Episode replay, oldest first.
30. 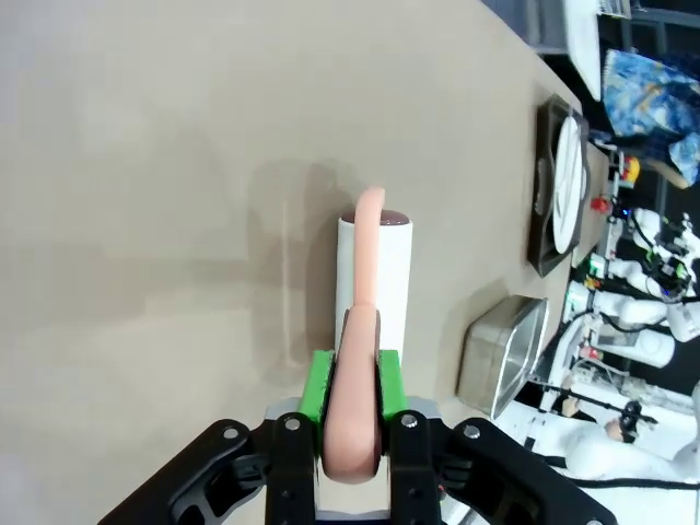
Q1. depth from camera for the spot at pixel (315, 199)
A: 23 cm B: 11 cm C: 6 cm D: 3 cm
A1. A

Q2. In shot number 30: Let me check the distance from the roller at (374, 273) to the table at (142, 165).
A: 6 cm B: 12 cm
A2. B

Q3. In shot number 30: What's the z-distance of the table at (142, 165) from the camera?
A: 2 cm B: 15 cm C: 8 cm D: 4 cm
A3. B

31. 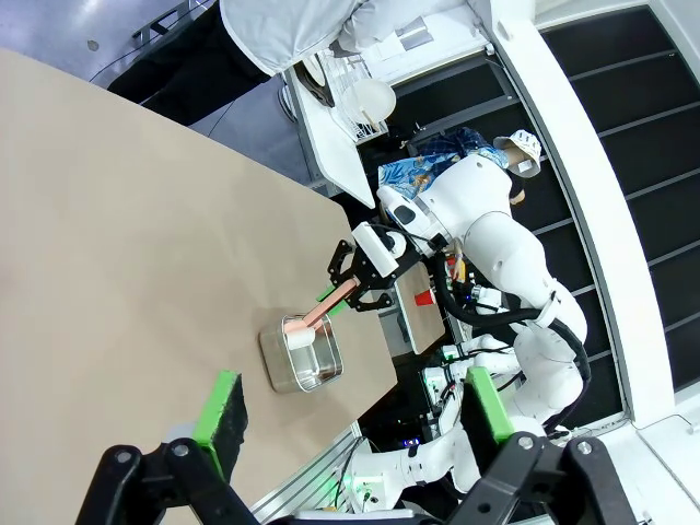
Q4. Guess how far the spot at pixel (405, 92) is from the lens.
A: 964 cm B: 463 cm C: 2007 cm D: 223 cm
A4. B

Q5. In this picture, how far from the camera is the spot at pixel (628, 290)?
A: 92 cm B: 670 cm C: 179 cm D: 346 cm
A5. D

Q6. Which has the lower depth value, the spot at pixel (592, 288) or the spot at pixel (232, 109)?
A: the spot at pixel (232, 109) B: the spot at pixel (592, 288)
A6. A

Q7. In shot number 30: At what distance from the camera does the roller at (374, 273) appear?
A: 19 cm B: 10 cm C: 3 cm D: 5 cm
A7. A

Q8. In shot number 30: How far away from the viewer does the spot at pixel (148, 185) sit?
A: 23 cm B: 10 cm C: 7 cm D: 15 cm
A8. D

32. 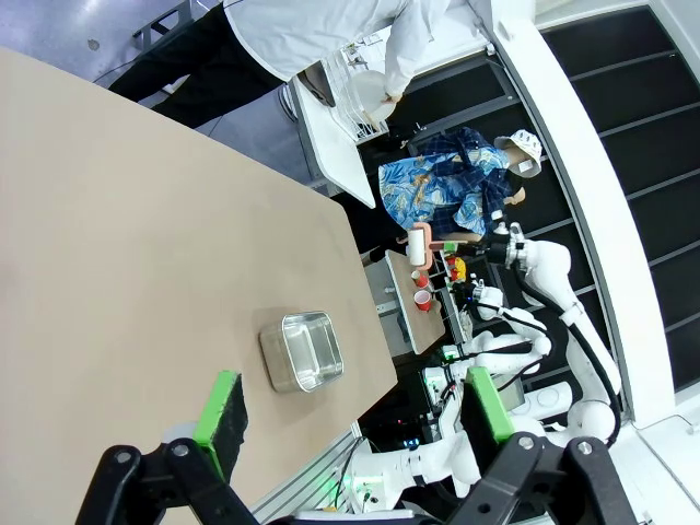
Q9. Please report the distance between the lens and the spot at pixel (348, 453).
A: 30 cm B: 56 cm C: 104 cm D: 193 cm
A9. C

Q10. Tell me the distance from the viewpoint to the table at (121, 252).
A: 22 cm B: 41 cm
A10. B

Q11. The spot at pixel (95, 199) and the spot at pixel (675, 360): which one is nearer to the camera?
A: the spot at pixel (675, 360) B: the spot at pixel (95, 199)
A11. B

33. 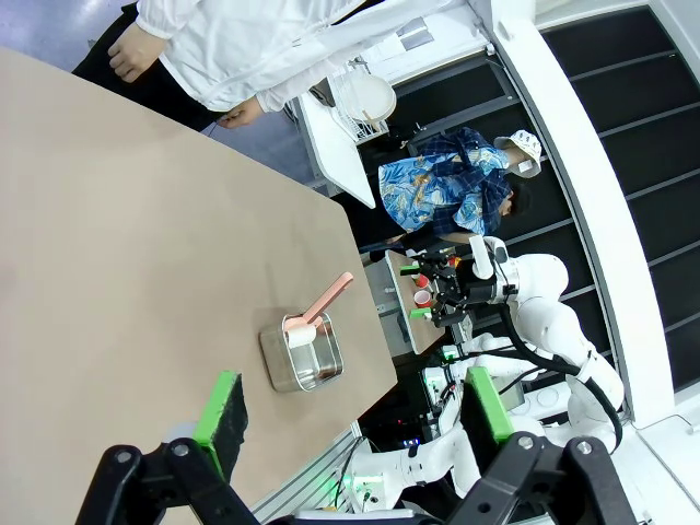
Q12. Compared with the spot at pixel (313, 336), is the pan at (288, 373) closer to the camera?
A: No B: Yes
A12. B

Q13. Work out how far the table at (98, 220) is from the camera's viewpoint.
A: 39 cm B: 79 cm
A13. A

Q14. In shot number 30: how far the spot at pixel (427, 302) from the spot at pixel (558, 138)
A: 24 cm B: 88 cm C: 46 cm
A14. C

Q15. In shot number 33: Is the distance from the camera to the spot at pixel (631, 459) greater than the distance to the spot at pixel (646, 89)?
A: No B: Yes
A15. A

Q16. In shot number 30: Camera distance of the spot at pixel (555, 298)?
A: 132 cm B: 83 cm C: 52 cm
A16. B

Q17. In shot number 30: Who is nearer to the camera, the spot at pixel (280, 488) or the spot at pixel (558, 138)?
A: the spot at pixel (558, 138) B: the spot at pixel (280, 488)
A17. B

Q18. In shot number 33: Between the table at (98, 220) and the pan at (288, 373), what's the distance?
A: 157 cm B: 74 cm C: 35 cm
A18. C

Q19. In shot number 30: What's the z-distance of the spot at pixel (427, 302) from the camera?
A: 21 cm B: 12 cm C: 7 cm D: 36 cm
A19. D

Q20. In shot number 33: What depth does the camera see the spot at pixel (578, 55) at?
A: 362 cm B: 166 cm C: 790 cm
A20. A

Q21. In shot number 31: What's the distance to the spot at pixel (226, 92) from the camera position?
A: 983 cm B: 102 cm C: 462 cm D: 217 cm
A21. B

